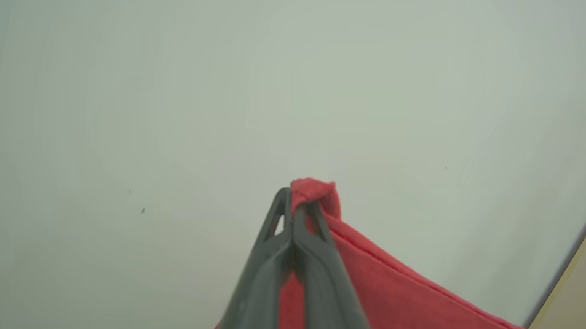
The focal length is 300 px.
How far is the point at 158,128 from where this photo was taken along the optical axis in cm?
37.1

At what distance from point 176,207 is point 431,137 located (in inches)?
19.05

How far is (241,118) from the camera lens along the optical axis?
41.4 centimetres

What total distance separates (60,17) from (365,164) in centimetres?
47.2

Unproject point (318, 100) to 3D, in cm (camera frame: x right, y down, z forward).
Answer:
(3.9, -9.9, 46.9)

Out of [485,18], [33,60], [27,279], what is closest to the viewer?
[33,60]

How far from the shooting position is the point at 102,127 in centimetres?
34.3

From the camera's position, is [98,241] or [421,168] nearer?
[98,241]

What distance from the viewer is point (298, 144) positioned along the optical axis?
0.461 metres

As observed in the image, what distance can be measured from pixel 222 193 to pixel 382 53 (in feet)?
1.133

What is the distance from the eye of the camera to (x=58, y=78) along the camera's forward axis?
0.314m

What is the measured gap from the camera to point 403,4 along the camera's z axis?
49.3cm

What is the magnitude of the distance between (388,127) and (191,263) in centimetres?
39.9

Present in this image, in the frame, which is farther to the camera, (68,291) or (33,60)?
(68,291)

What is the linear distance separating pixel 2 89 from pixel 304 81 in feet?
1.177

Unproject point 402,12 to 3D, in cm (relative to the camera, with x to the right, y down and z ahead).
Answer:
(18.0, -25.2, 49.7)

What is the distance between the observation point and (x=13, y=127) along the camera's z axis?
0.305m

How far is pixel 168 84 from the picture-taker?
1.197ft

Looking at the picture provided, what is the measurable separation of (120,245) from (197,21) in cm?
29.9

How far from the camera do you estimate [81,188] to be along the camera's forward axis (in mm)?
346

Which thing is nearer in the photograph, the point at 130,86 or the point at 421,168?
the point at 130,86

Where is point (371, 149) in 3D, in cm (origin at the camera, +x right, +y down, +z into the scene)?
(13.9, -2.7, 54.3)

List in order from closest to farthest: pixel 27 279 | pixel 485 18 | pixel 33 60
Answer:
pixel 33 60
pixel 27 279
pixel 485 18
